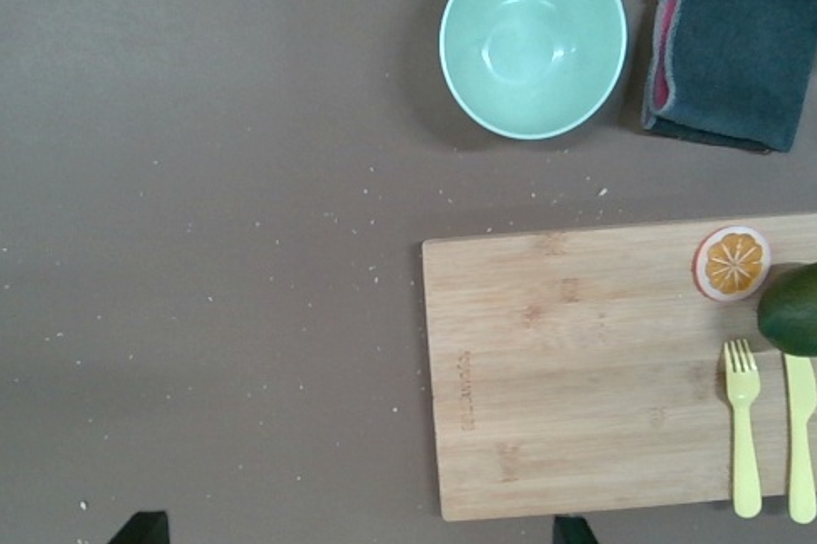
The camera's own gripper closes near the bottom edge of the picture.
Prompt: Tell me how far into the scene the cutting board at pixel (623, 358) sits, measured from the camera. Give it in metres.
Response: Around 0.508 m.

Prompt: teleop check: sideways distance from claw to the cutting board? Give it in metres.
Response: Right by 0.181 m.

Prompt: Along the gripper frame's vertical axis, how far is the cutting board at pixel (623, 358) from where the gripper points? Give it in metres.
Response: Down by 0.030 m.

